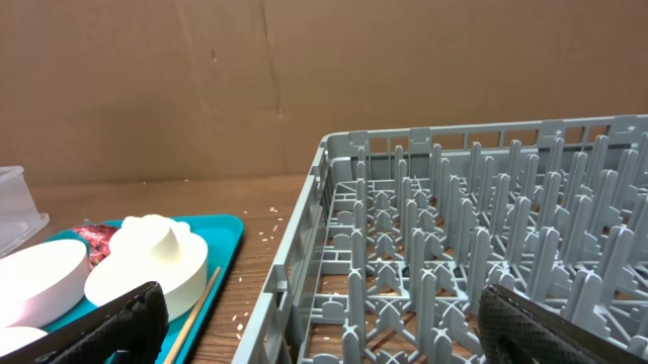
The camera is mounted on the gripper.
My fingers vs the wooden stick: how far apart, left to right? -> 134 millimeters to the left
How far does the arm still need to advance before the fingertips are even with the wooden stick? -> Approximately 159 millimeters
